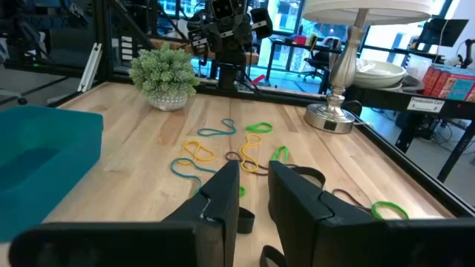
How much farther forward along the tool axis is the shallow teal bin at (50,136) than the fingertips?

0.250 meters

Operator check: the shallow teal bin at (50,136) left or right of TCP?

left

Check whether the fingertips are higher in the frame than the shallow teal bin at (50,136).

no

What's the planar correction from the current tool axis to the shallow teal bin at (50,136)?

0.300 meters to the left, 0.082 meters down

